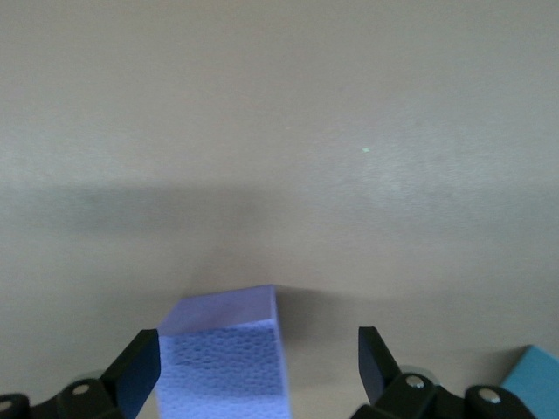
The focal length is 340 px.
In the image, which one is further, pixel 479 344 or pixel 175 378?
pixel 479 344

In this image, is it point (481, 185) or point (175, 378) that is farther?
point (481, 185)

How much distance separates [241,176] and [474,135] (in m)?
0.149

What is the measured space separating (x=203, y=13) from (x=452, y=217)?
0.658ft

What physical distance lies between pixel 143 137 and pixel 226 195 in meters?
0.062

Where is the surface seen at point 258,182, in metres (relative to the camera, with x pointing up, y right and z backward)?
(0.018, -0.014, -0.211)

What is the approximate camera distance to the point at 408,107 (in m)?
0.210

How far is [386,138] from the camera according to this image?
21.1 cm

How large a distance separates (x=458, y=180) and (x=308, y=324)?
0.133 m

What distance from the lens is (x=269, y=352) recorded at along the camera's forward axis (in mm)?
157

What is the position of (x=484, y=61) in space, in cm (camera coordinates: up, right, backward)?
(9.4, 12.7, -21.0)

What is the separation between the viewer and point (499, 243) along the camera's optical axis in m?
0.216

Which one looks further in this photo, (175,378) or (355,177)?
(355,177)

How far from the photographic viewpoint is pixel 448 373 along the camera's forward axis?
220 mm

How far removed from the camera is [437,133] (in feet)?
0.695

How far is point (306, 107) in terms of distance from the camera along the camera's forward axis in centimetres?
20.9

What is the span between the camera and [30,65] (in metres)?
0.204
